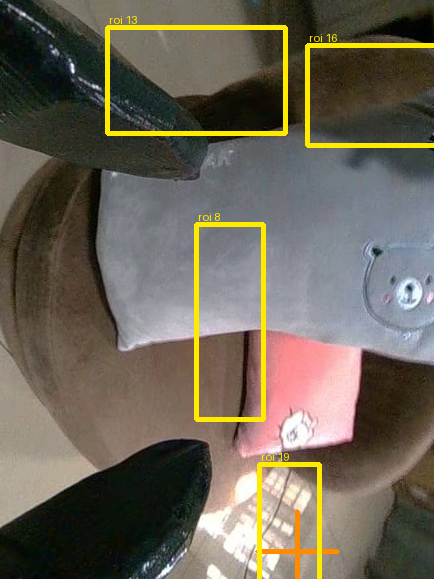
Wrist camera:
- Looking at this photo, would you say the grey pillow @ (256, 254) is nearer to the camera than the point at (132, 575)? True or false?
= false
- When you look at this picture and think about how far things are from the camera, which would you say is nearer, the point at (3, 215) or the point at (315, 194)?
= point at (315, 194)
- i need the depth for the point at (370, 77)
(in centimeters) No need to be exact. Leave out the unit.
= 51
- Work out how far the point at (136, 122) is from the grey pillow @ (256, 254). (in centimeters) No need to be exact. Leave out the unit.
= 32
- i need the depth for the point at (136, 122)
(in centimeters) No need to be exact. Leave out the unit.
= 7
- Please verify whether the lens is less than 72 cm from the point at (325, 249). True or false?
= true
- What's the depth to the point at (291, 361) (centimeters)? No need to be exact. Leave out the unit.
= 62
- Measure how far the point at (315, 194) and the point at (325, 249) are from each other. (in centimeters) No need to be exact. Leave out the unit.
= 5
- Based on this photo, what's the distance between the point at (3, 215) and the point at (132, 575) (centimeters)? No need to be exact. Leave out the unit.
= 75
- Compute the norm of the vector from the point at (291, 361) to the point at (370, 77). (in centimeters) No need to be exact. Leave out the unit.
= 42
